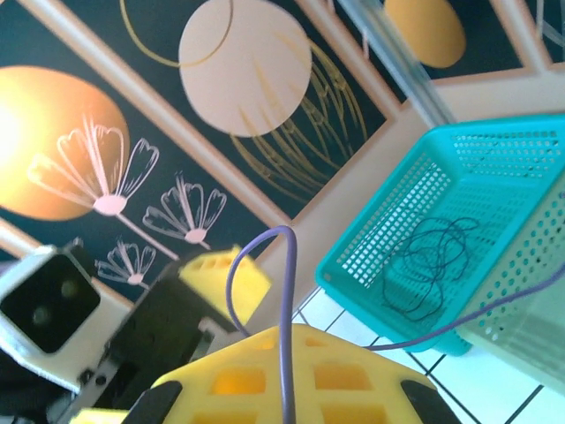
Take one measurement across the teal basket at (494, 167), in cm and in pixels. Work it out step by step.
Real size ≈ 35.6 cm
Edges: (363, 322), (524, 117)
Size in pixels = √((524 - 363)² + (322 - 117)²) = 261 px
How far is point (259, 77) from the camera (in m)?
0.673
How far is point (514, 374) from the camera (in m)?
0.378
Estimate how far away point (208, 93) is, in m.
0.655
